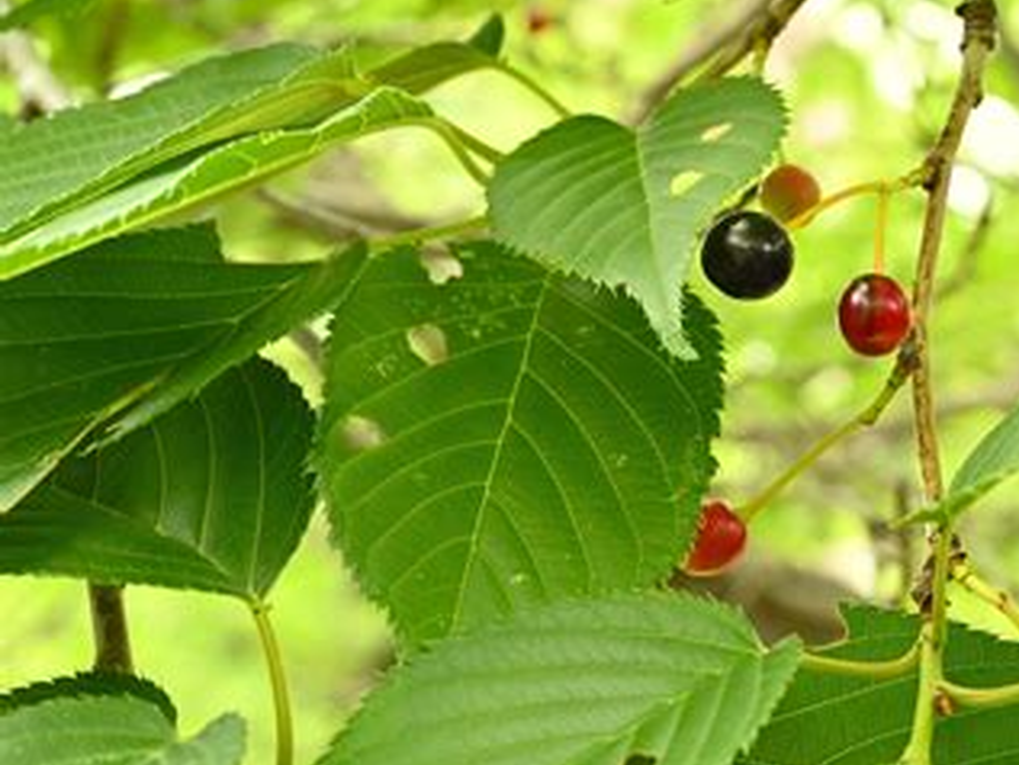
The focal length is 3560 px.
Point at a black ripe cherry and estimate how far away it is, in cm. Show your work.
Location: (747, 255)
Endpoints: (705, 245), (792, 265)
Size in the image = √((792 − 705)² + (265 − 245)²) = 89 px
Actual size ≈ 1.1 cm
Depth = focal length × actual size / size in the image = 3560 × 1.1 / 89 = 44.0 cm
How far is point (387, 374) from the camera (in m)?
0.41
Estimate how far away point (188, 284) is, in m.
0.42
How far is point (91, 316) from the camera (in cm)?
41.7
